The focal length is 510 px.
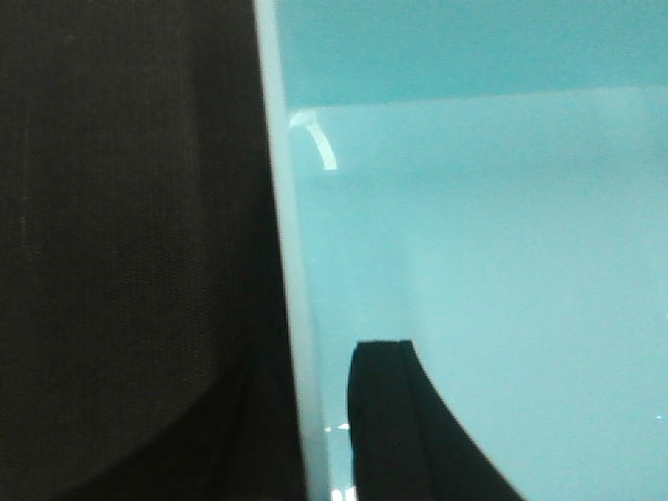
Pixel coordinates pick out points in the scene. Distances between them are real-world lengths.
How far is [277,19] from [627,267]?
0.171 meters

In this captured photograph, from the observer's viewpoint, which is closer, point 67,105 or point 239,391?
point 239,391

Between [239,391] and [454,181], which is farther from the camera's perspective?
[454,181]

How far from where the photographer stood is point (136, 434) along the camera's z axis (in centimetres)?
19.1

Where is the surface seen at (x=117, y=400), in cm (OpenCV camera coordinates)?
(-7.5, 6.4, 19.3)

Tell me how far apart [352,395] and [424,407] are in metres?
0.012

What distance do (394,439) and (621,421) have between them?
0.561 feet

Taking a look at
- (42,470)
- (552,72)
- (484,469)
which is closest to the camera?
(484,469)

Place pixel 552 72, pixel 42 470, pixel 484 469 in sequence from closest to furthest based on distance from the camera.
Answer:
pixel 484 469, pixel 42 470, pixel 552 72

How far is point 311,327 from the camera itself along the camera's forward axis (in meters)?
0.193

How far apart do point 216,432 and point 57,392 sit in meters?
0.147

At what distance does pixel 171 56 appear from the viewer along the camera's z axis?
22.6cm

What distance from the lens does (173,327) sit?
200mm

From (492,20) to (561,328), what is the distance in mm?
120

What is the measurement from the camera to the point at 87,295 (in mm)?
200

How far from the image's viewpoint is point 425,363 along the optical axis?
0.657 ft

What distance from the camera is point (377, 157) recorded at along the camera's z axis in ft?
0.698

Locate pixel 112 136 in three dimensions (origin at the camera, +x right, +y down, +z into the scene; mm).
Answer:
(-86, -38, 216)

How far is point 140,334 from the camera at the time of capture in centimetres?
19.9

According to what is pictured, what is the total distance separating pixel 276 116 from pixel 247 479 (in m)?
0.104

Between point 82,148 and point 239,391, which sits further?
point 82,148

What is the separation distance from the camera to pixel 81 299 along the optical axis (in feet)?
0.656

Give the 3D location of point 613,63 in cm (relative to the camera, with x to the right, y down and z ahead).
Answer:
(11.7, -6.6, 20.7)
